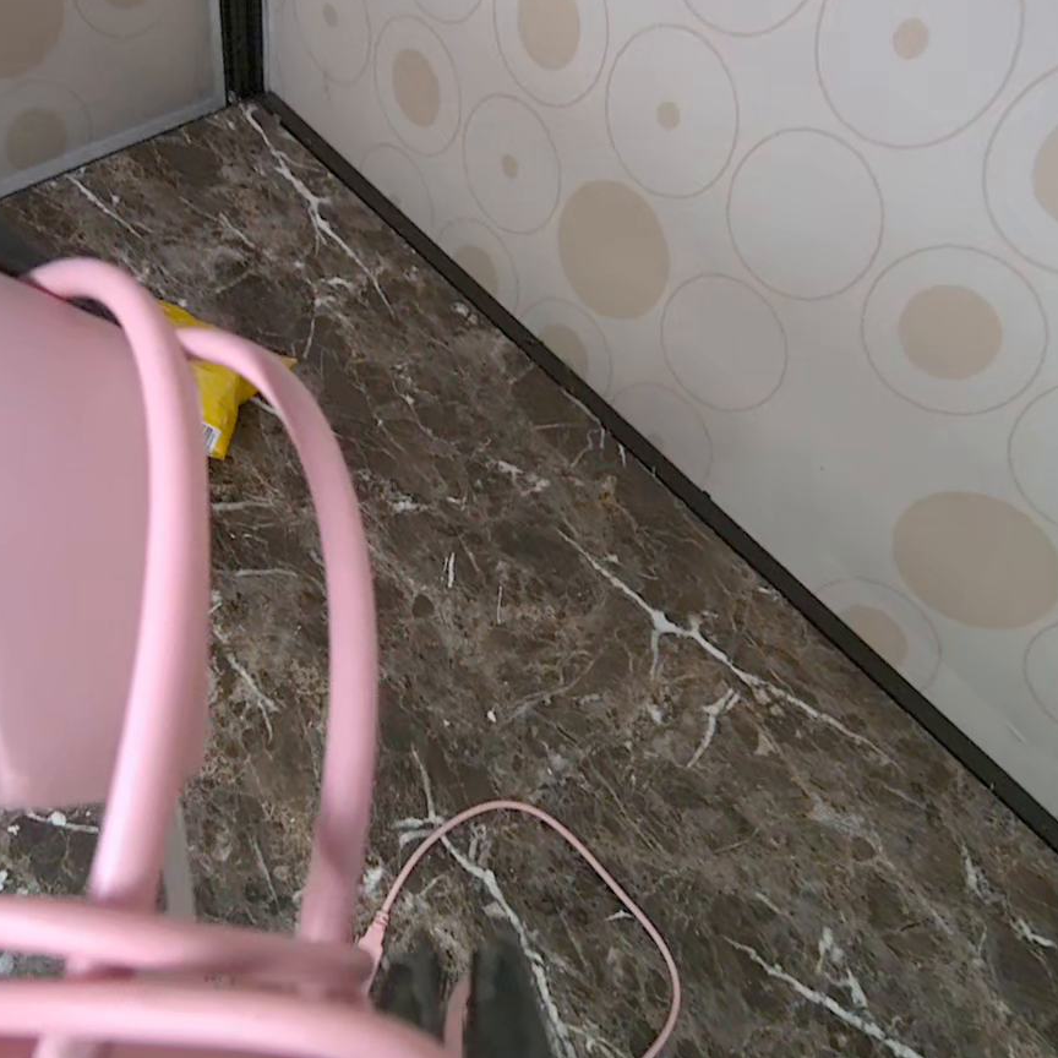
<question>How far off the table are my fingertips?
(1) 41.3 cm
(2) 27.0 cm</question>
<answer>1</answer>
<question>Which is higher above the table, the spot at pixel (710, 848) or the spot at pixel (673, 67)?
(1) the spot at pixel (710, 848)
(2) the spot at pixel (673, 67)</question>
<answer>2</answer>
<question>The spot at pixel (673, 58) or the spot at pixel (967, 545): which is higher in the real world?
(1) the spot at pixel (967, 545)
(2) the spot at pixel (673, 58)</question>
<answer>2</answer>
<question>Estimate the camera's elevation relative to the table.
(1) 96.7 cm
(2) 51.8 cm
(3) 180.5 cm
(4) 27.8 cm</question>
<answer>2</answer>
